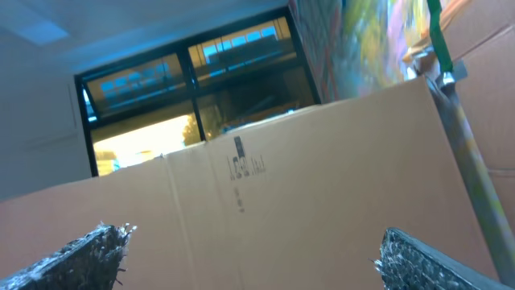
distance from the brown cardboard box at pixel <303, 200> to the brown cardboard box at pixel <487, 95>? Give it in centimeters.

53.0 cm

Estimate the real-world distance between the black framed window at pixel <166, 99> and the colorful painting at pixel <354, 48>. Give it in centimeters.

219.9 cm

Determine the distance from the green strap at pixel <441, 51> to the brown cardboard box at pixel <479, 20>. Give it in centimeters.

14.1 cm

